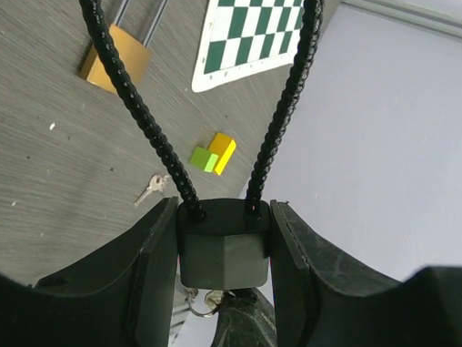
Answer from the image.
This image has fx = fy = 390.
If the small silver key at column 156, row 184 were pushed directly toward the centre of the photo, which way would it move in the image, right or left? Answer: right
If the arm swaps the places of the brass padlock at column 133, row 48 and the green block at column 203, row 158, which way does the green block at column 203, row 158 travel in the image, left or right? Answer: left
If this photo were printed on thin paper and viewed through the back against a light, would the black lock at column 221, row 241 appear to the right or left of the brass padlock at column 133, row 48? Answer: left
